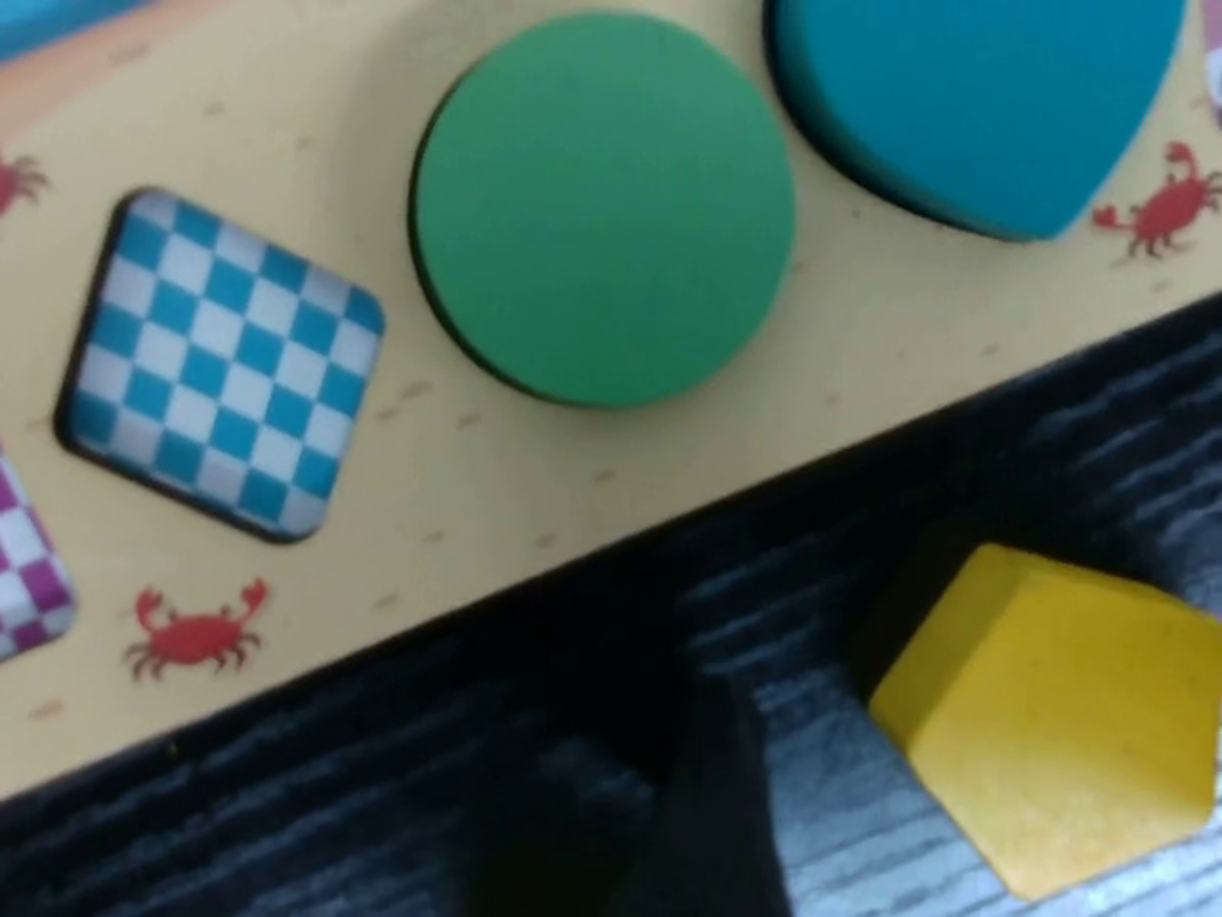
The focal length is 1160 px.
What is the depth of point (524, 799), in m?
0.124
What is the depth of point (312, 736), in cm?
11.9
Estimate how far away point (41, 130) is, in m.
0.100
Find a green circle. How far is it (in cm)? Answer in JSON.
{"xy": [604, 190], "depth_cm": 10.1}
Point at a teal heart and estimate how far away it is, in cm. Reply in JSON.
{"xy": [986, 113], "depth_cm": 10.5}
